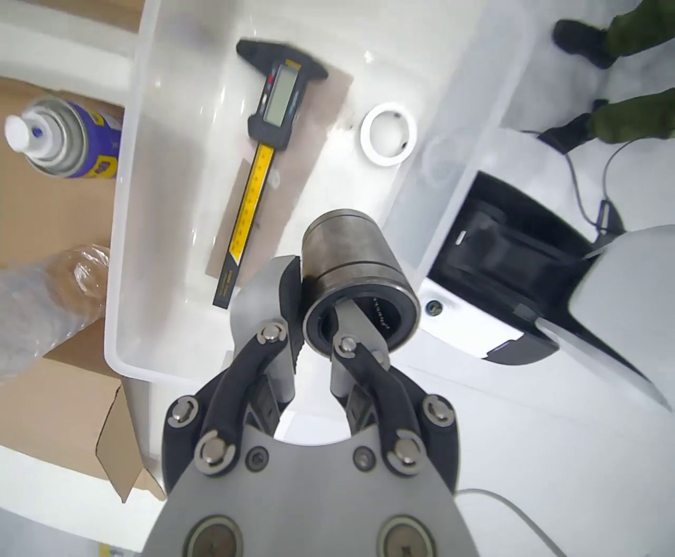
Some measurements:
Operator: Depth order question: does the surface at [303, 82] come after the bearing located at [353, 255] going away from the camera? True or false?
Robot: true
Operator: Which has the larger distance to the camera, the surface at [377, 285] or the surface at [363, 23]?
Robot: the surface at [363, 23]
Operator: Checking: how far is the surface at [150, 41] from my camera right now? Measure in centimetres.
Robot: approximately 11.5 cm
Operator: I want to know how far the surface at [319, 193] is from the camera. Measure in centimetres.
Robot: approximately 23.6 cm
